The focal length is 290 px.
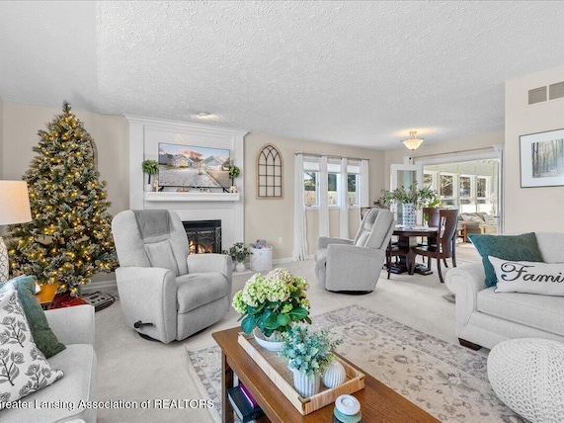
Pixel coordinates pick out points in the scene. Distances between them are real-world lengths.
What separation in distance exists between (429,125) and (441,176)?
13.3ft

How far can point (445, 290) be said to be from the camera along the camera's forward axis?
3759 millimetres

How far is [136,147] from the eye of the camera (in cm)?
403

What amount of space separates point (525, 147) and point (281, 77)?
247cm

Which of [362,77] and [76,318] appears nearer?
[76,318]

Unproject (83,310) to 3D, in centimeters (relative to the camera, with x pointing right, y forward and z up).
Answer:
(-107, 155, -53)

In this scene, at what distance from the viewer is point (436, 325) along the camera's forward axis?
8.89ft

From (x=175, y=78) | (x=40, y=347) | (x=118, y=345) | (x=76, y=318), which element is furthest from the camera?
(x=175, y=78)

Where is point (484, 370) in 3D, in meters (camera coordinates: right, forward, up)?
(1.34, 1.96, -1.05)

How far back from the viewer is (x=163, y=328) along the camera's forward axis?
2.25 meters

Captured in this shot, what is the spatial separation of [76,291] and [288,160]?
384cm

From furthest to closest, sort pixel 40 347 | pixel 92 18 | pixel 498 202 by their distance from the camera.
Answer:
pixel 498 202, pixel 92 18, pixel 40 347

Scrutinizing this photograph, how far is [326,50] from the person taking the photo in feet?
7.69

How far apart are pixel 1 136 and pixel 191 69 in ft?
8.30

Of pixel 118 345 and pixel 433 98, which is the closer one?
pixel 118 345

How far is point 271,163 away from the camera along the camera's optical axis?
17.4ft

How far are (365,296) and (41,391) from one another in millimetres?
3106

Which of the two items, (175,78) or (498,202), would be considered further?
(498,202)

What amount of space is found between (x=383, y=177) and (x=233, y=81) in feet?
16.2

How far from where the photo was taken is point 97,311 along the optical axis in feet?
9.90

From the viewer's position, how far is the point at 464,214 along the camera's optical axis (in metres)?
8.13

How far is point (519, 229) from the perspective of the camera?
2.97m

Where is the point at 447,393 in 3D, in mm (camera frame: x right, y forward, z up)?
(972, 1734, -1070)
